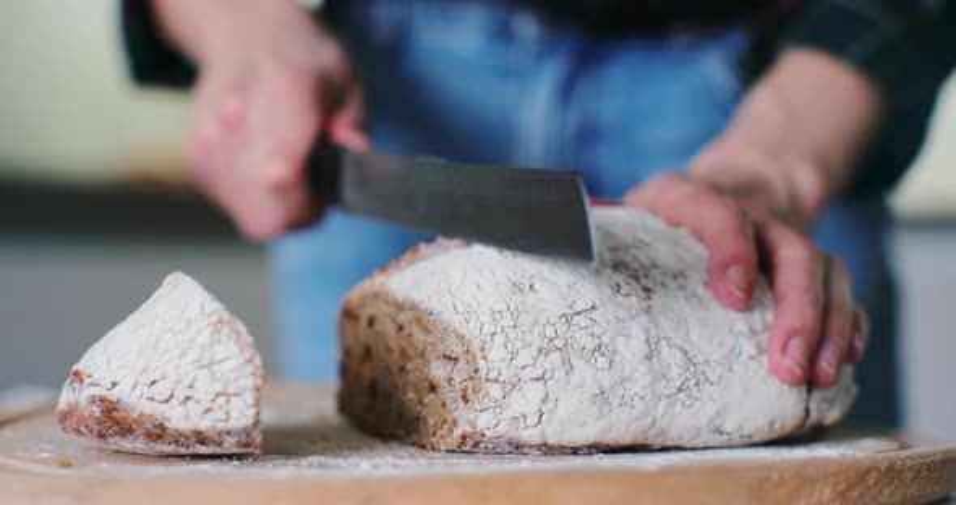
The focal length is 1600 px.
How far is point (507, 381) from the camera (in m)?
0.64
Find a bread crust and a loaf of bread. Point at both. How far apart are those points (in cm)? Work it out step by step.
Bread crust: pixel (146, 428), depth: about 60.8 cm
Loaf of bread: pixel (567, 348), depth: about 64.5 cm
Offset in the image plane: about 16.5 cm
Depth offset = 64.5 - 60.8 = 3.7 cm
Total distance = sqrt(offset in the image plane^2 + depth offset^2) = sqrt(16.5^2 + 3.7^2) = 16.9 cm
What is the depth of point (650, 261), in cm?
69.3
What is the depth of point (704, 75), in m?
0.94
